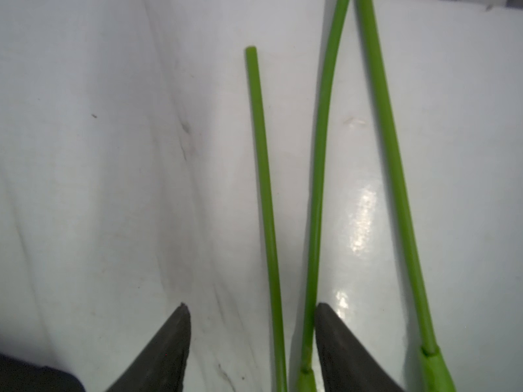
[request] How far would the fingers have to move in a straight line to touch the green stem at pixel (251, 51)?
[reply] 0.109m
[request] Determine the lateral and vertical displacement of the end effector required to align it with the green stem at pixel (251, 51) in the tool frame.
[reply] left: 0.001m; up: 0.096m
